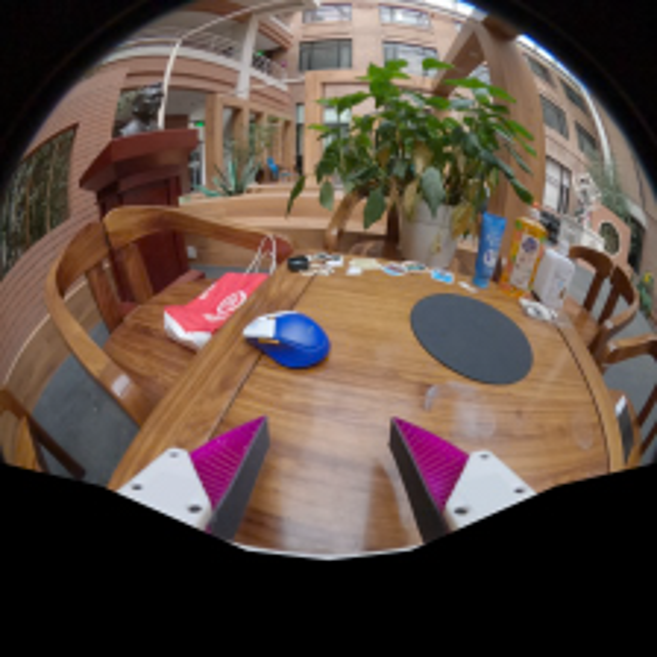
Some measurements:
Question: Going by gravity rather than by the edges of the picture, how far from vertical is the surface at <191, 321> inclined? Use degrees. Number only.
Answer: 65

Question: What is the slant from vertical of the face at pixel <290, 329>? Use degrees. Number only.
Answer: 76

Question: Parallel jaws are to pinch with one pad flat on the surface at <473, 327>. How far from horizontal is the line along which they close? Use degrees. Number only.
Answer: 89

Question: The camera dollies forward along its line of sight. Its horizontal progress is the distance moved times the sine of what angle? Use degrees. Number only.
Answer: 53

